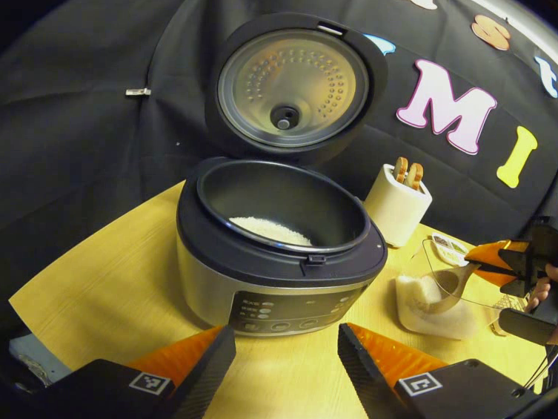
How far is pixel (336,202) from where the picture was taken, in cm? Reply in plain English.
From where the picture was taken, pixel (336,202) is about 33.3 cm away.
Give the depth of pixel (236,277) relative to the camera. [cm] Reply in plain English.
Along the camera's viewing axis, pixel (236,277) is 17.5 cm out.
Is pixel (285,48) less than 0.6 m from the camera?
yes
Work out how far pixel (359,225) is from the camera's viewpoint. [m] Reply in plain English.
Pixel (359,225) lies at roughly 0.274 m from the camera.
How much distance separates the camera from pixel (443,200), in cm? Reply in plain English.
Pixel (443,200) has a depth from the camera of 72.0 cm.
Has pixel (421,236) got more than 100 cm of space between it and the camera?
no
